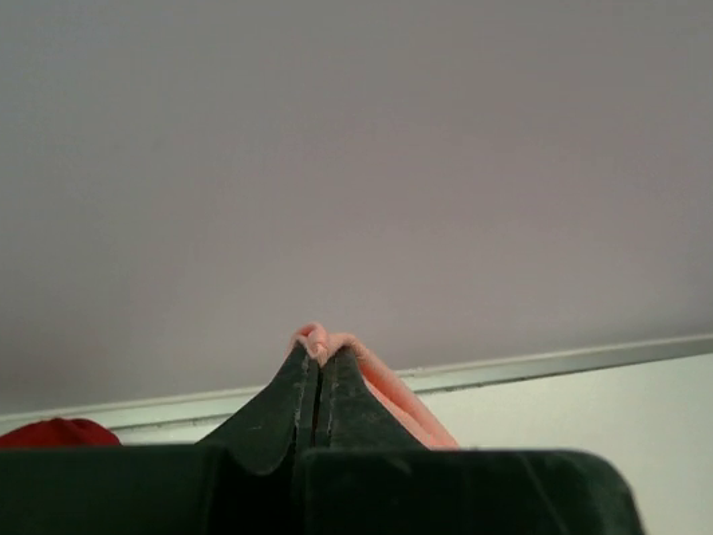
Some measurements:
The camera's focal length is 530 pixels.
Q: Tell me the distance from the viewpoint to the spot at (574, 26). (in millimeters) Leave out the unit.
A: 323
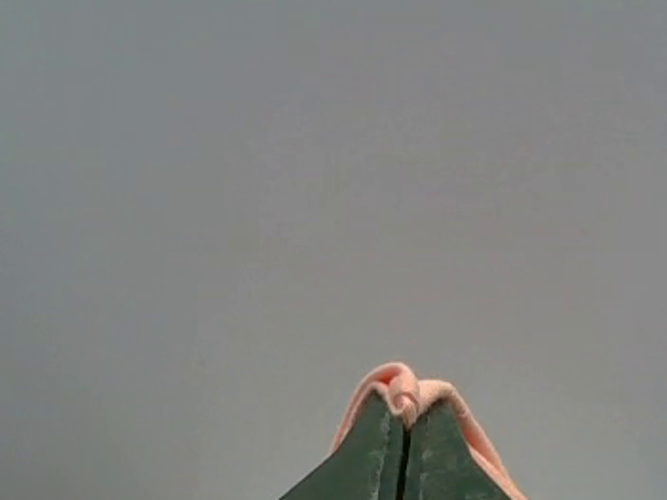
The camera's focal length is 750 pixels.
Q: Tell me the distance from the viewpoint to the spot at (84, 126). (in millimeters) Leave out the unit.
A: 609
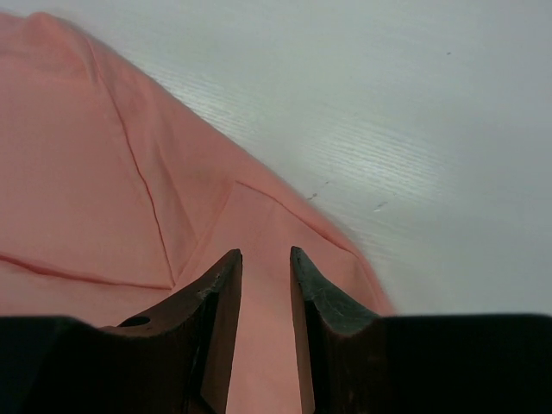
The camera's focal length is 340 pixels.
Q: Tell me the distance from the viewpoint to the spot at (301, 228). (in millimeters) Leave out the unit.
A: 216
